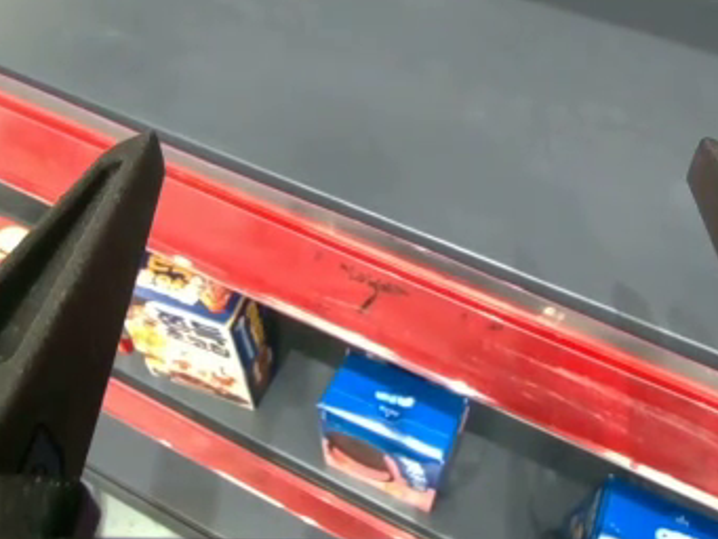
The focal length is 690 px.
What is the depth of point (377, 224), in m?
0.26
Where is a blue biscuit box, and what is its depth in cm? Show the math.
Position in the image: (392, 417)
Opposite edges: (323, 396), (450, 457)
Apparent span = √((450 − 323)² + (457 − 396)²) = 141 px
True span ≈ 9.1 cm
Depth = focal length × true span / apparent span = 690 × 9.1 / 141 = 44.5 cm
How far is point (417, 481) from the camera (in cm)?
47.9
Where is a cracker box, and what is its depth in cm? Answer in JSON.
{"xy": [626, 514], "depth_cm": 40.2}
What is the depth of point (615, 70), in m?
0.31
